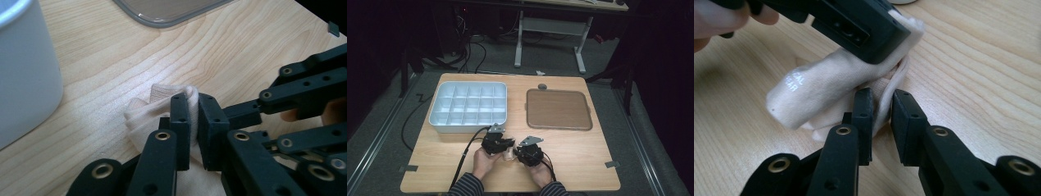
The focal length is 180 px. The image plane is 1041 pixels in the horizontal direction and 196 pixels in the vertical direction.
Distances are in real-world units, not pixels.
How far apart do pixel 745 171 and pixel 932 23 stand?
0.575 ft

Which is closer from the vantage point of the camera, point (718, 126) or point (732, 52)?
point (718, 126)

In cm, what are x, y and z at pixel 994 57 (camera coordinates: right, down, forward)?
(9.5, -3.1, 13.2)

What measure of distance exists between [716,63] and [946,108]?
0.183 m

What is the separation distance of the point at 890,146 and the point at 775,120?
0.260ft

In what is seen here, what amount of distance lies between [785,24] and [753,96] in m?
0.074

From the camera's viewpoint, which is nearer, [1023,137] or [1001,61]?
[1023,137]

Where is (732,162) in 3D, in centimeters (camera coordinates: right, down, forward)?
(-8.4, 4.1, 11.0)

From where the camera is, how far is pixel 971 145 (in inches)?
4.13

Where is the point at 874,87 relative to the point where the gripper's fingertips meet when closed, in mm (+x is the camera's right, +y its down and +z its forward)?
(-5, -12, -17)

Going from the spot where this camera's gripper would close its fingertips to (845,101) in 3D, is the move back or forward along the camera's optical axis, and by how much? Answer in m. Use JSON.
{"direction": "back", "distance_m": 0.017}

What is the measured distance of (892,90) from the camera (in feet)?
0.311

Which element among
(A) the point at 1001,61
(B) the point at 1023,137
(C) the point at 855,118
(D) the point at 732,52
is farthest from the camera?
(D) the point at 732,52

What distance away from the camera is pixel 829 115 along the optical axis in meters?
0.096

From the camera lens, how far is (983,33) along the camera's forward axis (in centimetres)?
14.3

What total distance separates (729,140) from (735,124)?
0.011 m

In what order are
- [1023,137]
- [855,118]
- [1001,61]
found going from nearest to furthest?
[855,118] < [1023,137] < [1001,61]

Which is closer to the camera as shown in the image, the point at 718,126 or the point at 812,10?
the point at 812,10

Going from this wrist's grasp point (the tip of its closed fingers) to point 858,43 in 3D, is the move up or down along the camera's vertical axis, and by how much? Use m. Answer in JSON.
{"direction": "up", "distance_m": 0.031}

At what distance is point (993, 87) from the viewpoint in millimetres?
121

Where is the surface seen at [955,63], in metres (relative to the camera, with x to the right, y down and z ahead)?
(0.065, -0.025, 0.131)

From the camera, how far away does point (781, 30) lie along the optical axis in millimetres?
159

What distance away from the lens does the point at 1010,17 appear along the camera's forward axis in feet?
0.489

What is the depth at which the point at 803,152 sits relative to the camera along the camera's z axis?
108mm

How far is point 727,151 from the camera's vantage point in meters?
0.113

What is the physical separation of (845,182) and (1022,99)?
0.132 metres

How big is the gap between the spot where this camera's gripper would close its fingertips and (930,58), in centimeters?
5.8
